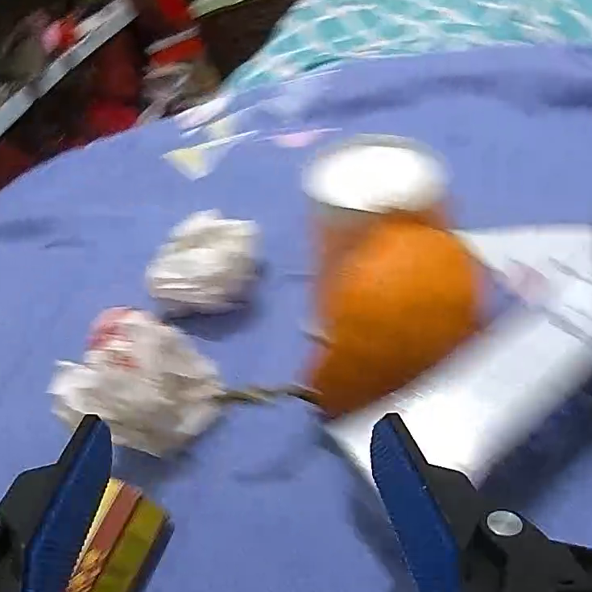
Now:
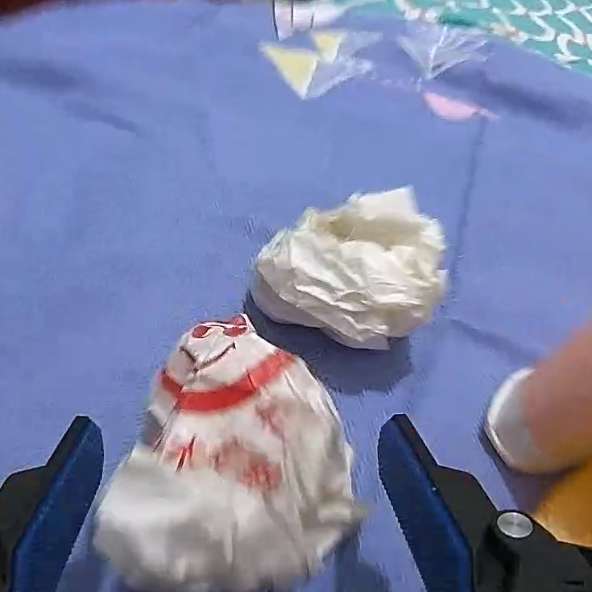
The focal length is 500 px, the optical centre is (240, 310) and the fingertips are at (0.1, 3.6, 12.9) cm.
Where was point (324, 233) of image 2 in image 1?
[173, 253]
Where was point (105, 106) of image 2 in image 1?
[69, 237]
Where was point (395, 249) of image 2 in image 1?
[214, 245]
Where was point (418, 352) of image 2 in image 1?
[264, 301]
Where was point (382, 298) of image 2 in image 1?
[206, 274]
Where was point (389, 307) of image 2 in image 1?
[213, 277]
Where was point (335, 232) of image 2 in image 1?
[180, 250]
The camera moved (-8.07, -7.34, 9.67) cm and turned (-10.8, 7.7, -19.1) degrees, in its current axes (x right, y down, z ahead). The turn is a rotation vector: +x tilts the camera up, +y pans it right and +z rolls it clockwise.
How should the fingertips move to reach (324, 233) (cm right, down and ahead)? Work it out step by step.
Match in image 1: (173, 253)
Lens distortion: small
Without the rotation = (173, 253) rotated by (10.8, -7.7, 19.1) degrees = (140, 121)
Disparity in x = 140 - 324 = -184 px
Pixels from centre = 140 - 240 = -100 px
Depth = (focal length × move right - pixels from centre × move ahead) / disparity = (500 × (-8.07) - (-100) × 9.67) / (-184) = (-4035 - (-967)) / (-184) = -3068 / (-184) = 16.7 cm
Right of the camera = (x - centre x) × depth / focal length = (324 - 240) × 16.7 / 500 = 2.8 cm
Down from the camera = (y - centre y) × depth / focal length = (233 - 310) × 16.7 / 500 = -2.6 cm
Offset = (right, down, depth) - fingertips = (2.8, -2.6, 16.7) - (0.1, 3.6, 12.9) = (2.7, -6.2, 3.8) cm
Is that point where the fingertips would close? no
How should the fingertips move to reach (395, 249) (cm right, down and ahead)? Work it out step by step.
Match in image 1: (214, 245)
Lens distortion: small
Without the rotation = (214, 245) rotated by (10.8, -7.7, 19.1) degrees = (185, 129)
Disparity in x = 185 - 395 = -210 px
Pixels from centre = 185 - 240 = -55 px
Depth = (focal length × move right - pixels from centre × move ahead) / disparity = (500 × (-8.07) - (-55) × 9.67) / (-210) = (-4035 - (-531.85)) / (-210) = -3503.15 / (-210) = 16.7 cm
Right of the camera ≈ 5.4 cm
Down from the camera ≈ -2.1 cm
Offset = (right, down, depth) - fingertips = (5.4, -2.1, 16.7) - (0.1, 3.6, 12.9) = (5.3, -5.7, 3.8) cm
Is that point where the fingertips would close? no
